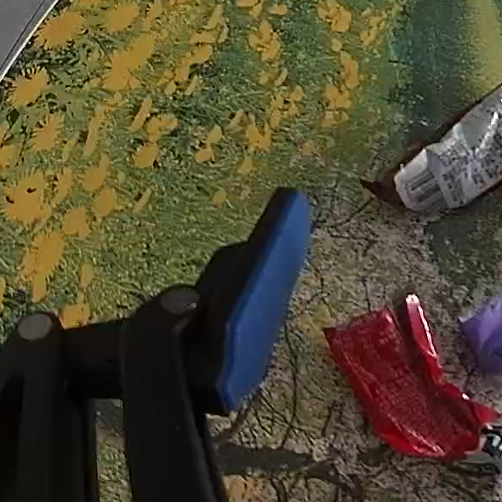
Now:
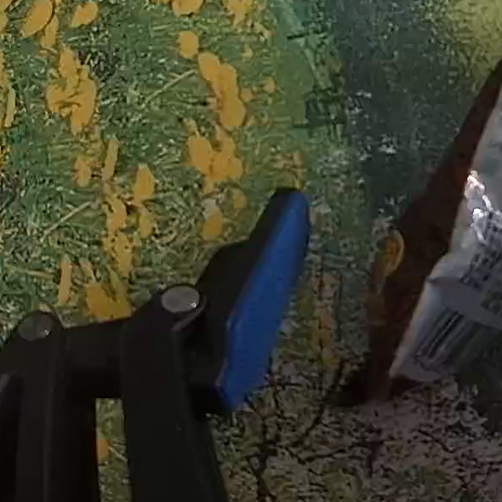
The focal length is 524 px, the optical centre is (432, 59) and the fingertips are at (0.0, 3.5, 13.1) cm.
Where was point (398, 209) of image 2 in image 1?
[420, 146]
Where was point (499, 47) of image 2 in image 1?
[492, 88]
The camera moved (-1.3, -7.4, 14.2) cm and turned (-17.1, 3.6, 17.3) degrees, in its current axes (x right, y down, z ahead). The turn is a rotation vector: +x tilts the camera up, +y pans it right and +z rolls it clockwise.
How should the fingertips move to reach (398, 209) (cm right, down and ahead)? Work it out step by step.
Match in image 1: (420, 146)
Lens distortion: small
Corrected for the turn = (420, 146) rotated by (17.1, -3.6, -17.3) degrees = (390, -5)
Shift in y = -5 - 209 = -214 px
Pixels from centre = -5 - 59 = -64 px
Depth = (focal length * move down - pixels from centre * move ahead) / shift = (524 * (-7.4) - (-64) * 14.2) / (-214) = (-3877.6 - (-908.8)) / (-214) = -2968.8 / (-214) = 13.9 cm
Right of the camera ≈ -1.0 cm
Down from the camera ≈ 4.1 cm
Offset = (right, down, depth) - fingertips = (-1.0, 4.1, 13.9) - (0.0, 3.5, 13.1) = (-1.0, 0.6, 0.8) cm
Between the fingers? maybe
